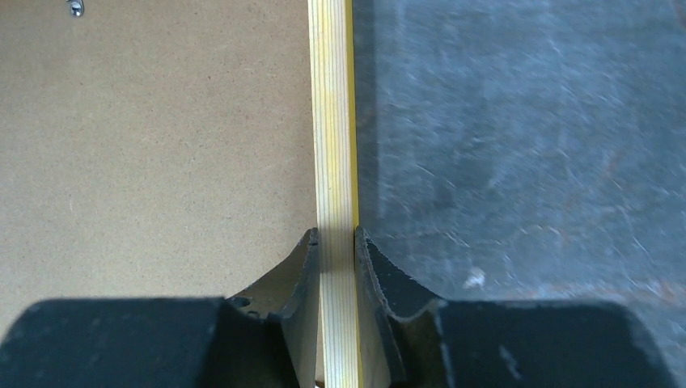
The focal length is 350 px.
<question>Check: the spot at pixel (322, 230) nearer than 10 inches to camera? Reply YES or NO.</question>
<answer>YES.</answer>
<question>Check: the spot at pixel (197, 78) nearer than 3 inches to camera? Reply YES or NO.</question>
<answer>NO.</answer>
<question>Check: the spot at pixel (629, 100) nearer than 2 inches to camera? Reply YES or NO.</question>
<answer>NO.</answer>
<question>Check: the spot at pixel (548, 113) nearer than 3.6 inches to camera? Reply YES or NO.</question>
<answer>NO.</answer>
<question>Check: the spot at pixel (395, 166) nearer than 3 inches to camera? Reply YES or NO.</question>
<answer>NO.</answer>
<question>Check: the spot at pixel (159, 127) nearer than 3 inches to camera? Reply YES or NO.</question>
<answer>NO.</answer>
